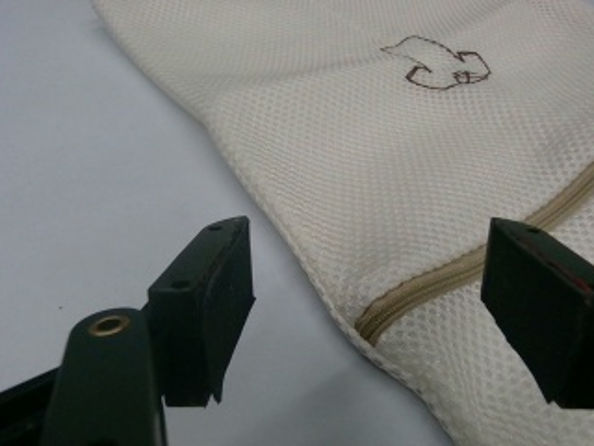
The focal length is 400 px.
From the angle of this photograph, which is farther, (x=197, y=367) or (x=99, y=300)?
(x=99, y=300)

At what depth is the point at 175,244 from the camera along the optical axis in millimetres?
168

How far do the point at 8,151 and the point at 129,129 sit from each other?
5.5cm

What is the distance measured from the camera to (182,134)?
211mm

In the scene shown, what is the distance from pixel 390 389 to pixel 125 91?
0.686 ft

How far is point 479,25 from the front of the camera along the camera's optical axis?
0.283 meters

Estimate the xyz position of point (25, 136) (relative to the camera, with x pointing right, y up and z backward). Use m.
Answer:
(-0.135, 0.043, -0.212)

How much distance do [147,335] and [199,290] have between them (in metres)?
0.011

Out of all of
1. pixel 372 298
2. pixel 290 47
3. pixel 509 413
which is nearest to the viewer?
pixel 509 413

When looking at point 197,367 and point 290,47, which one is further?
point 290,47

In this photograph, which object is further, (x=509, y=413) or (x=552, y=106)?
(x=552, y=106)

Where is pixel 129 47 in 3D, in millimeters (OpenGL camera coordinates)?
(-104, 110, -261)

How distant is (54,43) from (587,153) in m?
0.320

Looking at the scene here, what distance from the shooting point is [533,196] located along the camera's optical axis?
0.178m

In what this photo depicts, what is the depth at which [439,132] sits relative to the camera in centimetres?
20.7

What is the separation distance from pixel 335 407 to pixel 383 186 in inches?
3.84

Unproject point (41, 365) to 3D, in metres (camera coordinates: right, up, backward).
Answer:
(-0.083, -0.047, -0.139)

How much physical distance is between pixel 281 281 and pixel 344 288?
0.025 m

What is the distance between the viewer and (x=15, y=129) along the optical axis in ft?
0.709

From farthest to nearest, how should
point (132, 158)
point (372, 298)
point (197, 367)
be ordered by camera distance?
point (132, 158) > point (372, 298) > point (197, 367)

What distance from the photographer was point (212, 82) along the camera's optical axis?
0.760 ft

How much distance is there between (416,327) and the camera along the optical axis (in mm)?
127

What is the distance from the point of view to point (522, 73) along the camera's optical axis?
0.241 meters
